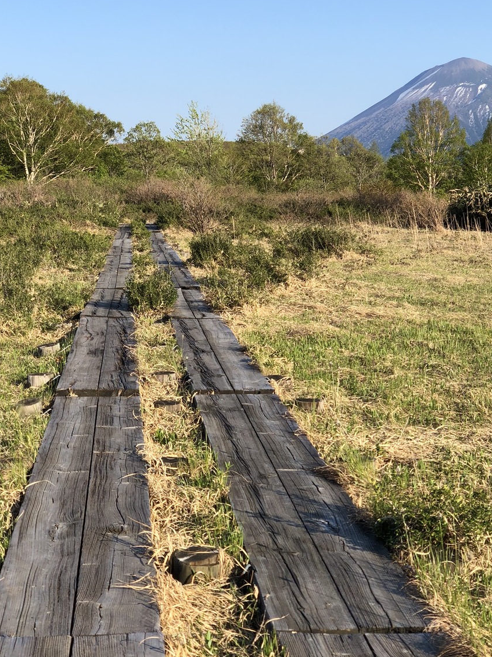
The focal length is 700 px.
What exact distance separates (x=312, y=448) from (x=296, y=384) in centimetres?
164

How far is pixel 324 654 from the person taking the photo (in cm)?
221

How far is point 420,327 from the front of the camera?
838 cm

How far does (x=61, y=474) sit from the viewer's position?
3.66 metres

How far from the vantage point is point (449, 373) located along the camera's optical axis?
6.23 m

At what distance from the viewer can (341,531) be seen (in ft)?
10.2

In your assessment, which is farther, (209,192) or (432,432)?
(209,192)

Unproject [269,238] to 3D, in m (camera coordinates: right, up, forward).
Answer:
(0.56, 2.15, 16.89)

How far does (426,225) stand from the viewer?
2134 cm

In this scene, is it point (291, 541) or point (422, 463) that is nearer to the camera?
point (291, 541)

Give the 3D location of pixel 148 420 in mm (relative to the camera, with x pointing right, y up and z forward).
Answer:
(-648, -612, 4652)

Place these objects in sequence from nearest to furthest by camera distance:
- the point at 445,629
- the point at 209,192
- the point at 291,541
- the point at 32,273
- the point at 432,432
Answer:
the point at 445,629, the point at 291,541, the point at 432,432, the point at 32,273, the point at 209,192

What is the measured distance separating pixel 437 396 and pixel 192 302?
4.44 meters

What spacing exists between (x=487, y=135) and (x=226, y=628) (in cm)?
7686

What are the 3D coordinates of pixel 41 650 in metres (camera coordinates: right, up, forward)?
(-0.65, -1.03, 2.19)

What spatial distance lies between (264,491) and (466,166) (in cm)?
3573

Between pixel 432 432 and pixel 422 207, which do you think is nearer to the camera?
pixel 432 432

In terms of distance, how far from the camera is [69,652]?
2.19 metres

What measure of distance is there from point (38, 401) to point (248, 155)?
152ft

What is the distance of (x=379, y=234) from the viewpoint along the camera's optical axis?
773 inches

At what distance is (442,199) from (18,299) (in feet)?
56.7

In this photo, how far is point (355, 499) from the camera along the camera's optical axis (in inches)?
137

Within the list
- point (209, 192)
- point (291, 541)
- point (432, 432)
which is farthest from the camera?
point (209, 192)
